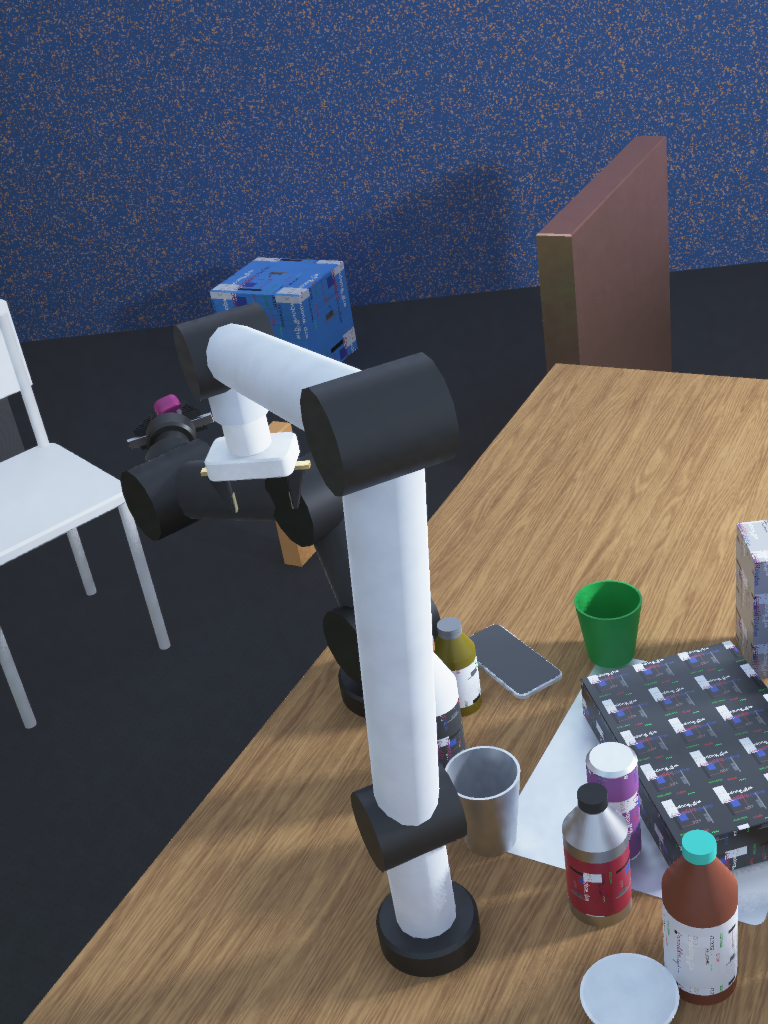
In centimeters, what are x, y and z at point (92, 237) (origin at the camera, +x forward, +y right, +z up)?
(480.9, -113.9, 107.2)

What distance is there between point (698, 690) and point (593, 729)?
13.6cm

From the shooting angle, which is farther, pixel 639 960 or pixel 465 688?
pixel 465 688

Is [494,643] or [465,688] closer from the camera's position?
[465,688]

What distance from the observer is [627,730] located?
1418 mm

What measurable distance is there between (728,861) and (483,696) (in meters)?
0.40

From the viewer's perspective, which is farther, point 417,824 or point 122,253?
point 122,253

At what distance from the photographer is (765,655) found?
1530 mm

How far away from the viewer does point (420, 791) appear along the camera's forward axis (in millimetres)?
1120

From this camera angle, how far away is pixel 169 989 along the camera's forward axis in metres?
1.27

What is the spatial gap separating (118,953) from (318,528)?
1.729ft

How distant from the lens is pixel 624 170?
330.9 cm

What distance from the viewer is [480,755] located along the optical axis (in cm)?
137.2

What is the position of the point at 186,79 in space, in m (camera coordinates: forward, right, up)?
(4.468, -0.717, 1.569)

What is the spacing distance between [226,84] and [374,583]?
12.857ft

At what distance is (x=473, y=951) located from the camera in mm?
1251

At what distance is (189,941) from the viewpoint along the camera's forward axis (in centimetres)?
132.2
